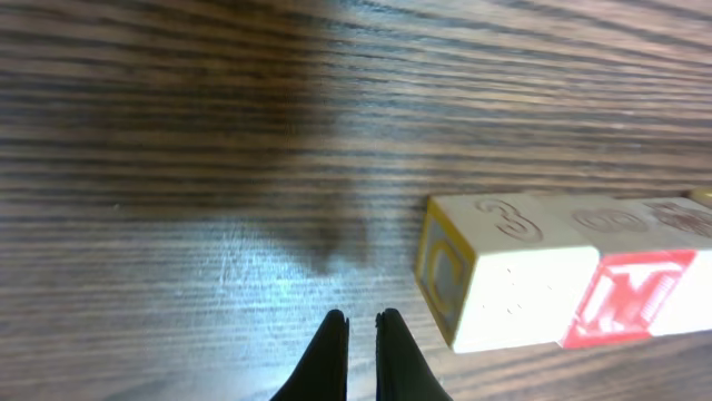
### The surface at (434, 243) from the surface at (185, 111), distance? (Unit: cm)
6.9 cm

### Camera-to-surface at (434, 243) range? (Unit: cm)
9.8 cm

### What's the distance to the surface at (297, 349) from the camera position? (Unit: cm)
11.9 cm

### Depth to the surface at (486, 104), please. (Unit: cm)
9.1 cm

